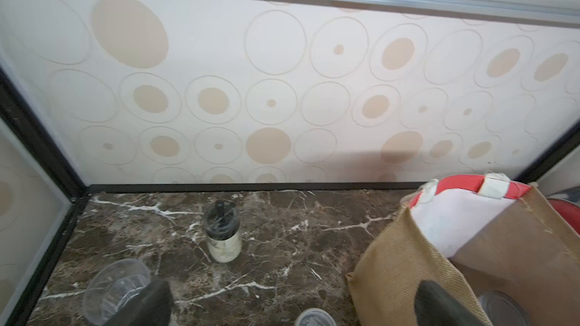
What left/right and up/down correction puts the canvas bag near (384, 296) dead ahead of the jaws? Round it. right 5 inches / down 10 inches
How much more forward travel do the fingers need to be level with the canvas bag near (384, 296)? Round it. about 7 inches
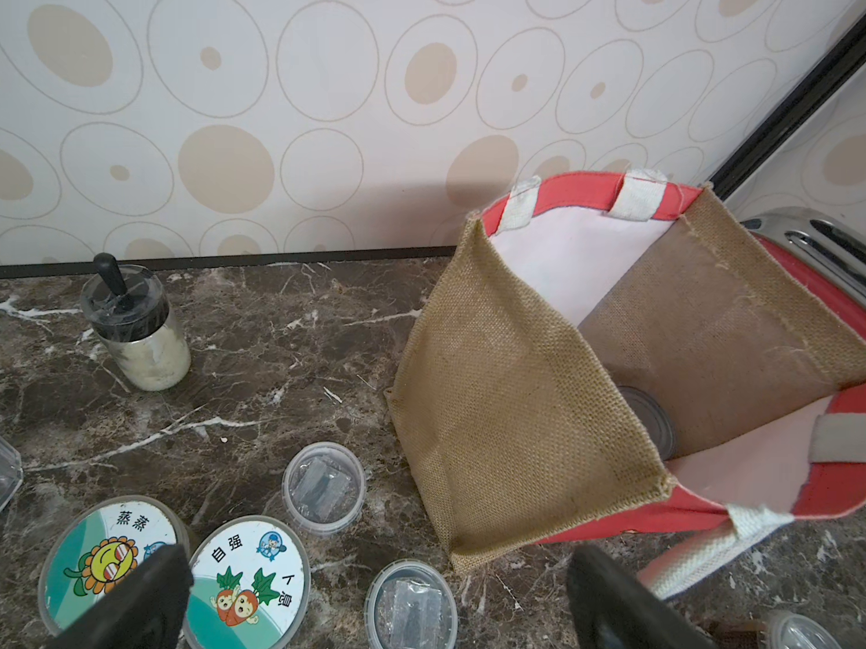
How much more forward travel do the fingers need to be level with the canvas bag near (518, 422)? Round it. about 6 inches
